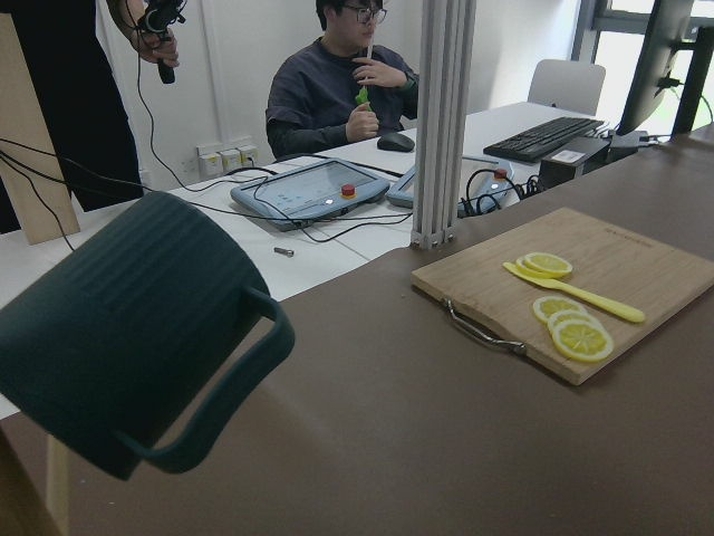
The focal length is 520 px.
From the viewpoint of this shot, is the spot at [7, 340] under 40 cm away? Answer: yes
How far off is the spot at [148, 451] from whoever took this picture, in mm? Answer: around 180 mm
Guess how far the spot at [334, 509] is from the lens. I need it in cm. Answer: around 39 cm
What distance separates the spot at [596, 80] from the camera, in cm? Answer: around 231 cm
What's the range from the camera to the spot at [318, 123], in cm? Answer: around 175 cm
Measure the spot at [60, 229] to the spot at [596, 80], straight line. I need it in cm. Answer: around 223 cm
